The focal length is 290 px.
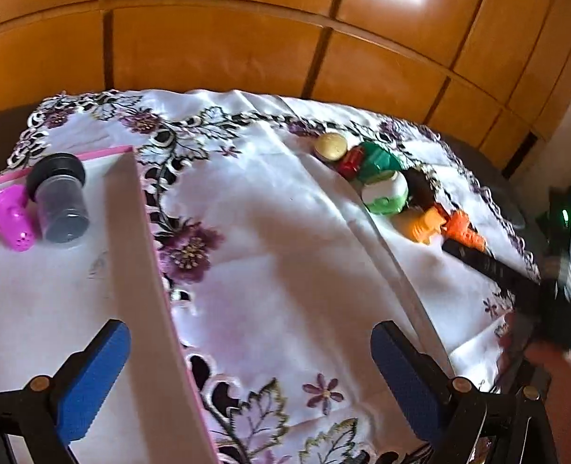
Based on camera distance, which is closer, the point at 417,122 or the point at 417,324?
the point at 417,324

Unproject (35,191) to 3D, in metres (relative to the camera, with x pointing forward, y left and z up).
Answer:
(0.165, 0.198, 0.034)

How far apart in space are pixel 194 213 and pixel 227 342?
121 mm

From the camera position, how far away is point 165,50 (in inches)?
15.09

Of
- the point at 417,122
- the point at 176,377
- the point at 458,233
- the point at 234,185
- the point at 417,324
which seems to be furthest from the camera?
the point at 417,122

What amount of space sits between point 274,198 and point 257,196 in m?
0.02

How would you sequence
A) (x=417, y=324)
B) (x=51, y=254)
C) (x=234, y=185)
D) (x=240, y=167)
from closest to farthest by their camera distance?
(x=51, y=254), (x=417, y=324), (x=234, y=185), (x=240, y=167)

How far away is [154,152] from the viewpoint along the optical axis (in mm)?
289

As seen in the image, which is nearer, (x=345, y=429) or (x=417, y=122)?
(x=345, y=429)

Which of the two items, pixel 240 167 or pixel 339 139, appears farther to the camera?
pixel 339 139

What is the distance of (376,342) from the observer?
106 mm

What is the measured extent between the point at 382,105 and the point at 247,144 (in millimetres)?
453

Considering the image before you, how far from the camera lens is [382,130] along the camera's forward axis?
511 mm

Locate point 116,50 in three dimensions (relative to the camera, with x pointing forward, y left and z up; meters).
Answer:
(0.345, 0.267, 0.305)

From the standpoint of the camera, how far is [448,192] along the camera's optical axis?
1.472 feet

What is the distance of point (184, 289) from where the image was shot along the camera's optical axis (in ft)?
0.67

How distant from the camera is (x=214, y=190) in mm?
273

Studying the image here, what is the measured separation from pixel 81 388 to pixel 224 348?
12.8 centimetres

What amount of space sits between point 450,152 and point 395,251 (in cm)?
44.0

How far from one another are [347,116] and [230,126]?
248 millimetres

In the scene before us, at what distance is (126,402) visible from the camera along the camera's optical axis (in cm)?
13.3

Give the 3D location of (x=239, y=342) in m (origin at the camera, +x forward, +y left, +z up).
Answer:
(0.186, 0.031, -0.076)

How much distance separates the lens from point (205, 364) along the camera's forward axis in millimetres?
171
